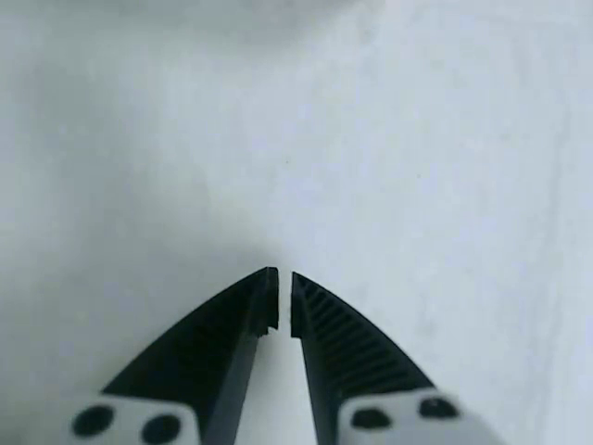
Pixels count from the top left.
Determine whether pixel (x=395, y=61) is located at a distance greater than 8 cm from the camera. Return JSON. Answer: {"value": true}
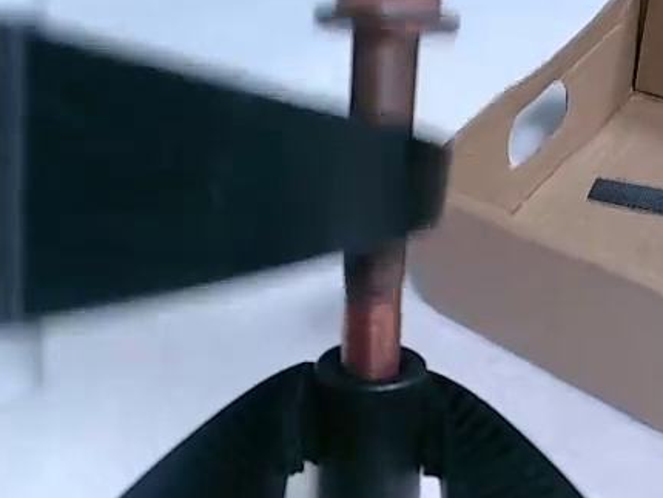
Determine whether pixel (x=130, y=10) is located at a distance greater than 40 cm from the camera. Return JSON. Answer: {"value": true}
